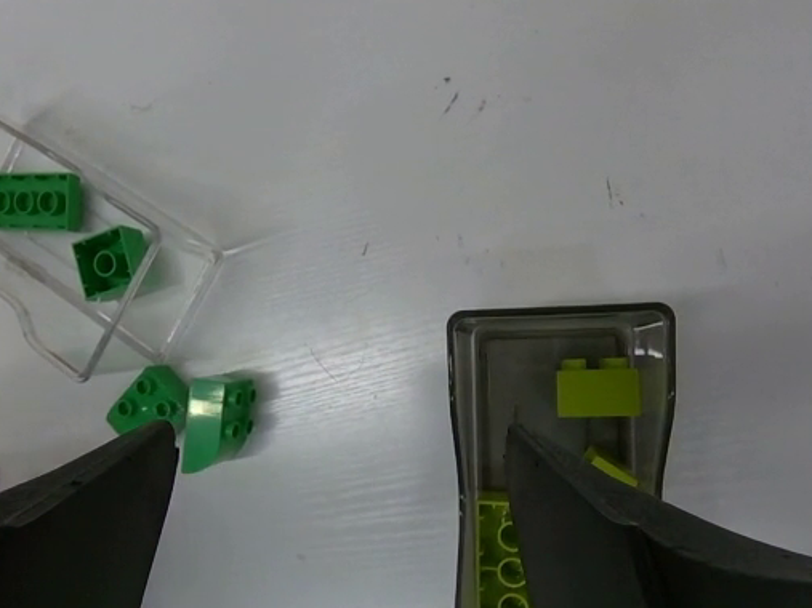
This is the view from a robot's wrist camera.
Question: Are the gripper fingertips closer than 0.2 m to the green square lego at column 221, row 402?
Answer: yes

